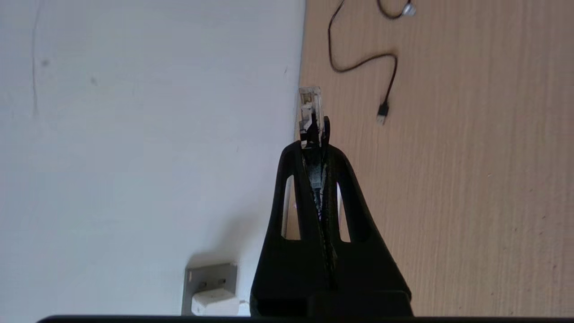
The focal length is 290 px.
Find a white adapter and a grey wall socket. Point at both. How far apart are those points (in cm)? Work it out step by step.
White adapter: pixel (215, 301), depth ≈ 41.3 cm
Grey wall socket: pixel (208, 276), depth ≈ 44.7 cm
Offset in the image plane ≈ 3.0 cm
Depth offset = 44.7 − 41.3 = 3.4 cm
Straight-line distance = √(offset in the image plane² + depth offset²) = √(3.0² + 3.4²) = 4.5 cm
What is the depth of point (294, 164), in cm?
10.8
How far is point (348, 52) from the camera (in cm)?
47.5
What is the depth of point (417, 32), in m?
0.388
